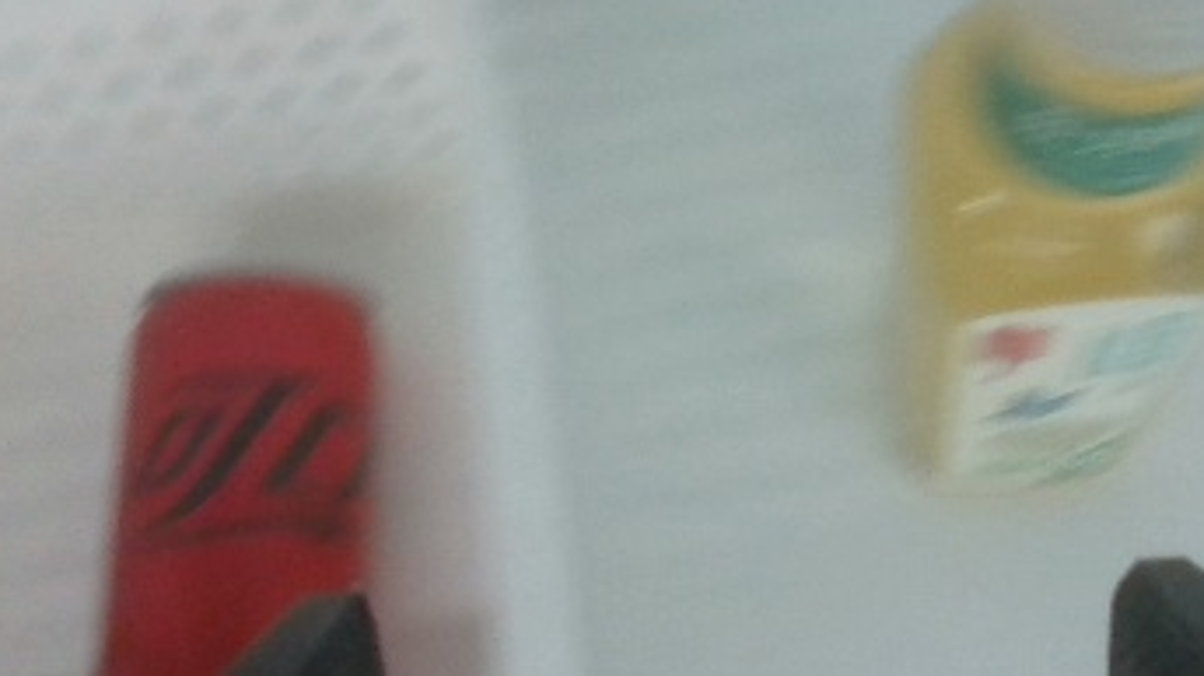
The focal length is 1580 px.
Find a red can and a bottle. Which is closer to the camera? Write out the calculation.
Red can: at (239, 530), depth ≈ 32.2 cm
Bottle: at (1086, 134), depth ≈ 23.7 cm
Comparison: 23.7 < 32.2
Closer to the camera: bottle
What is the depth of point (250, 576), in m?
0.318
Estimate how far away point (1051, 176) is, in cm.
24.7
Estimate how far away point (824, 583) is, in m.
0.379
